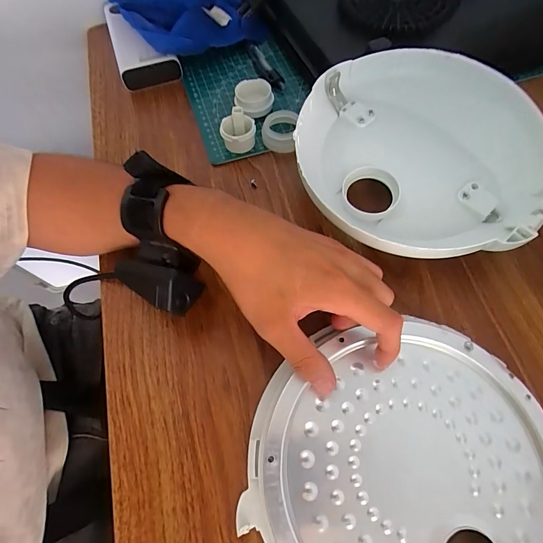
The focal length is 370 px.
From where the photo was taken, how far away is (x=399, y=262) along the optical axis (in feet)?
1.005

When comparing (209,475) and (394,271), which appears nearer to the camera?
(209,475)

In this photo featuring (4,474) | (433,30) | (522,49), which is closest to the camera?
(4,474)

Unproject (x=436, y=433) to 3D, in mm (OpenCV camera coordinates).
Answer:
(107, 105, 235)

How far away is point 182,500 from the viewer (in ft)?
0.787

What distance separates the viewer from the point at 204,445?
0.254 metres

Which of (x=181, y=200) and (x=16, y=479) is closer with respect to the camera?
(x=181, y=200)

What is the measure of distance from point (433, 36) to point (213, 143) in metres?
0.253

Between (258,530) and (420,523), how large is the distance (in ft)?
0.319

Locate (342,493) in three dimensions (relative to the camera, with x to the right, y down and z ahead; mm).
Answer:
(43, 135, 221)

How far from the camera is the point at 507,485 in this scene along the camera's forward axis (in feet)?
0.726

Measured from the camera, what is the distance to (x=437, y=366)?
0.254m

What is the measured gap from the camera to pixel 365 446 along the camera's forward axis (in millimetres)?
233

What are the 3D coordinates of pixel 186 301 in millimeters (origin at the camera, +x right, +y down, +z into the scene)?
(-59, 21, 258)

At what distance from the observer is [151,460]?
25.1 centimetres

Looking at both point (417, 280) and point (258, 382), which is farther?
point (417, 280)

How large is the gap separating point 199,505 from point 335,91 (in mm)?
353

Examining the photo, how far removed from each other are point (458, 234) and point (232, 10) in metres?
0.385

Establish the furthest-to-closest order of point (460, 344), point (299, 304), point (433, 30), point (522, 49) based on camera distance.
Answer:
1. point (522, 49)
2. point (433, 30)
3. point (460, 344)
4. point (299, 304)

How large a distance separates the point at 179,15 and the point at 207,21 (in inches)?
1.25

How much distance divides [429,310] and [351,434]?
12.1 centimetres

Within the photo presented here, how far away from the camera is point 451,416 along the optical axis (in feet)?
0.787

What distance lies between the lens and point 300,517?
218 mm
